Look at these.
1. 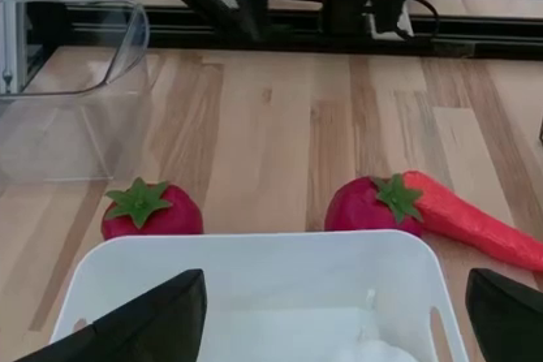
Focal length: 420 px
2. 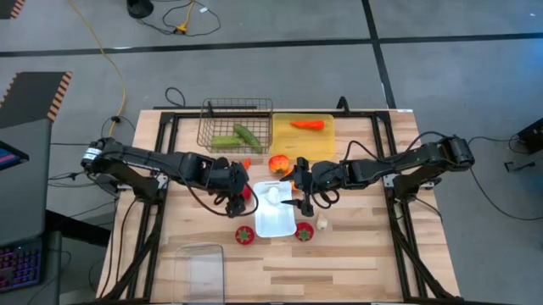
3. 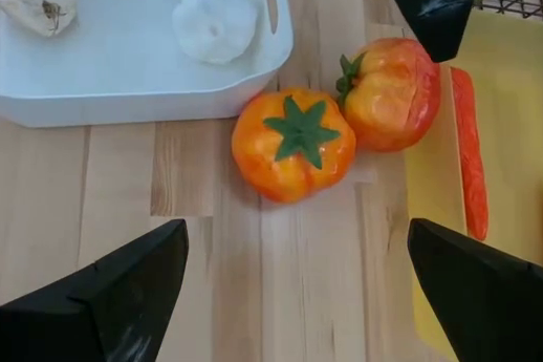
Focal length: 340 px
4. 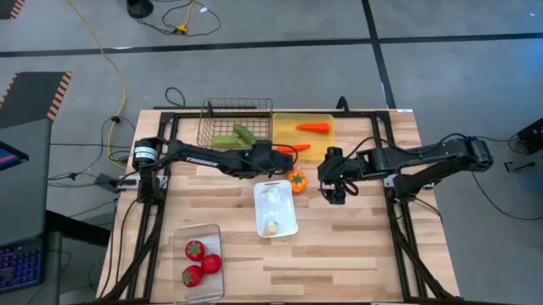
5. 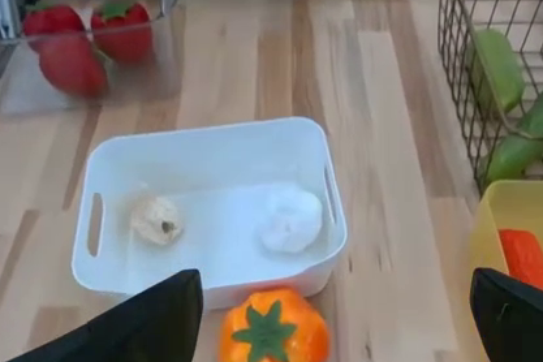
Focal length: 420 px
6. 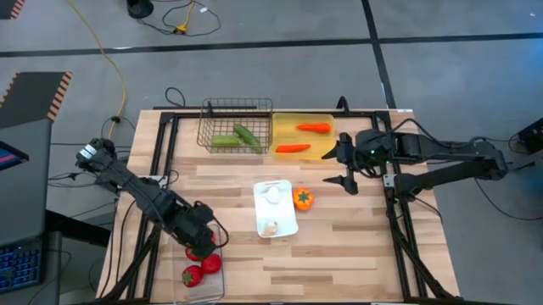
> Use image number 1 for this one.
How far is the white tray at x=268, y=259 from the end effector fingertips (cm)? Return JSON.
{"value_cm": 15.5}
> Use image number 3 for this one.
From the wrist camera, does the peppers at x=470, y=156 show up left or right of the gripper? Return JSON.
{"value": "right"}
